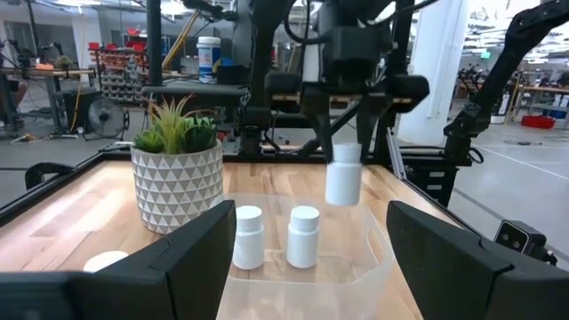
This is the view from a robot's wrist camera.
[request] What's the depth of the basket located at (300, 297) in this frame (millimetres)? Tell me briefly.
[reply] From the viewpoint of this photo, the basket located at (300, 297) is 260 millimetres away.
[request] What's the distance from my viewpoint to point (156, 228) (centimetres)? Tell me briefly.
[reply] The distance between the lens and point (156, 228) is 43.6 centimetres.
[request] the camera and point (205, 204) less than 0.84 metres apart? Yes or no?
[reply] Yes.
